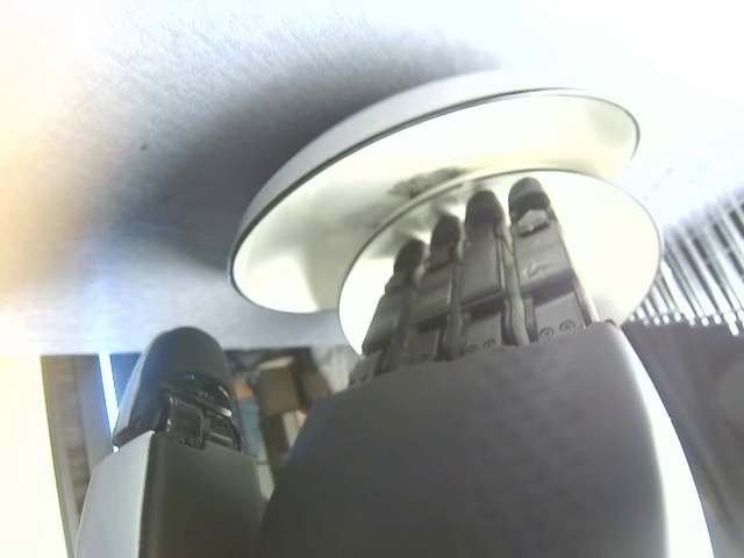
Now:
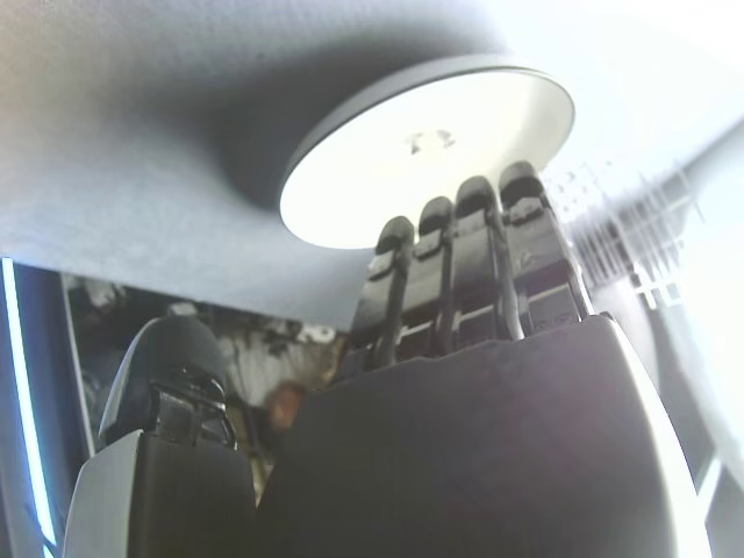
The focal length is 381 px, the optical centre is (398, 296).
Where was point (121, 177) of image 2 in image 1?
[83, 282]
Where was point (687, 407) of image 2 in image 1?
out of view
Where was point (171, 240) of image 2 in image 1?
[181, 316]
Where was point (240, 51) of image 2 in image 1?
[115, 148]
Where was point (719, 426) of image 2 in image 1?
out of view
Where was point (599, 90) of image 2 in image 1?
[690, 66]
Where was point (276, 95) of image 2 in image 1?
[199, 179]
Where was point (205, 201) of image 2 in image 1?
[192, 283]
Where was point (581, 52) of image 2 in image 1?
[647, 23]
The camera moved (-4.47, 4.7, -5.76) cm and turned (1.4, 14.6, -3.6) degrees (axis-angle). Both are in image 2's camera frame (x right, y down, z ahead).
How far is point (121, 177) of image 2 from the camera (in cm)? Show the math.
Same point in image 1: (83, 282)
Lens distortion: small
Without the rotation = (83, 282) rotated by (-1.4, -14.6, 3.6) degrees = (-127, 259)
Disparity in x = -127 - 121 = -248 px
Pixels from centre = -127 - 398 = -525 px
Depth = (focal length × move right - pixels from centre × move ahead) / disparity = (381 × (-4.47) - (-525) × (-5.76)) / (-248) = (-1703.07 - 3024) / (-248) = -4727.07 / (-248) = 19.1 cm
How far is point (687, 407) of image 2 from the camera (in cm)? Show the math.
Same point in image 1: out of view, so can't triangulate
Depth ≈ 67.5 cm
